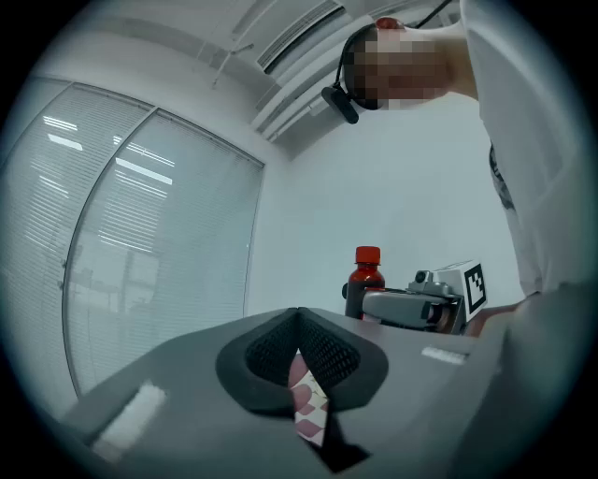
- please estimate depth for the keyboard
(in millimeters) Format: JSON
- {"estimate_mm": null}
- So how far away from us is the bottle in this picture (millimeters)? Format: JSON
- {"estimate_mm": 163}
